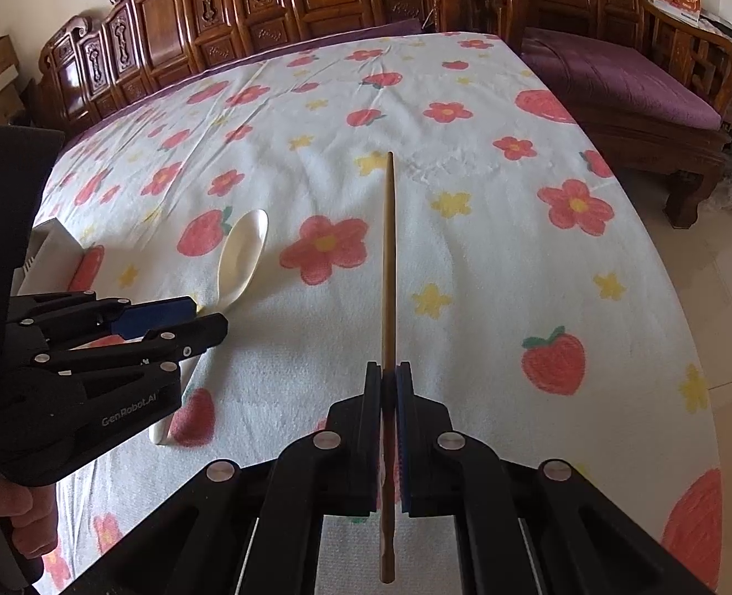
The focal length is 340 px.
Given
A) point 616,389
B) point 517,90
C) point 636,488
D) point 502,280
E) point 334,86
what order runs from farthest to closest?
point 334,86 > point 517,90 > point 502,280 > point 616,389 > point 636,488

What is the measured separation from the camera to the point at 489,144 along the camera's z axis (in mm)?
240

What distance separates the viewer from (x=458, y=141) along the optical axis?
0.812 ft

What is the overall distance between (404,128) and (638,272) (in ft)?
0.71

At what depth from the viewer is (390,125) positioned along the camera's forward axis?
0.27m

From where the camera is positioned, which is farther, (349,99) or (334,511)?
(349,99)

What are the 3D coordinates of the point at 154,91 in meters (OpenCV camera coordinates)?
(-0.929, -0.872, 1.056)

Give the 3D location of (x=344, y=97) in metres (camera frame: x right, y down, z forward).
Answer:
(-0.026, -0.217, 0.325)

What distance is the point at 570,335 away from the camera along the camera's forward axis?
14.9 centimetres

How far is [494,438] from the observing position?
132 millimetres

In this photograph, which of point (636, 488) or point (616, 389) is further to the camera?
point (616, 389)

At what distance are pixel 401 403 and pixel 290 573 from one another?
0.06m

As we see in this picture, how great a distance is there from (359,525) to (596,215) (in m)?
0.23

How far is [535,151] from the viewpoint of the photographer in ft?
0.75

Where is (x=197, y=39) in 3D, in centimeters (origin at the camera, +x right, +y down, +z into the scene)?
(-67.0, -97.6, 90.7)

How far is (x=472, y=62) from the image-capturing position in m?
0.35

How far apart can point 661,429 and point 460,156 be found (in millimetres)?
226

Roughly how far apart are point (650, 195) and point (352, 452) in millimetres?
1242

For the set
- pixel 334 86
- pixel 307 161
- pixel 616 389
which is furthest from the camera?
pixel 334 86

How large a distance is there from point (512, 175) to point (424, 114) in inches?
4.48

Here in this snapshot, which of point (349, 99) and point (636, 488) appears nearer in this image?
point (636, 488)

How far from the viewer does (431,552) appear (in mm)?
110

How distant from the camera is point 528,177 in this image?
21.4 centimetres
